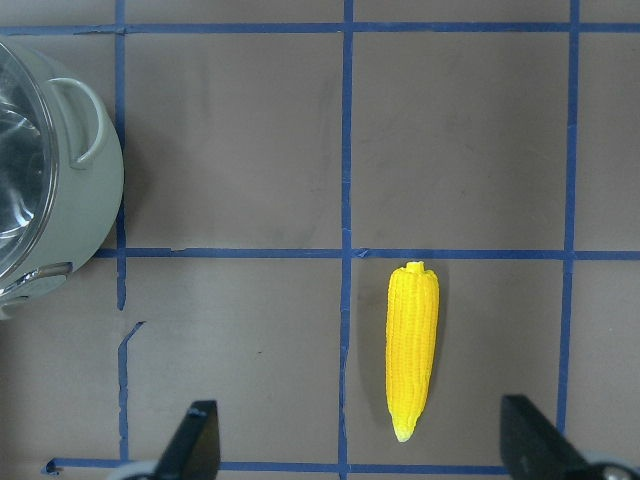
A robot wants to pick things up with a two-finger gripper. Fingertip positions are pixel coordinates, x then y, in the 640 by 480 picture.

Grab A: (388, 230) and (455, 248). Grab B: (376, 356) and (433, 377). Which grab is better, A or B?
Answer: B

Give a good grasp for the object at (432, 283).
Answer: [[374, 350], [441, 352]]

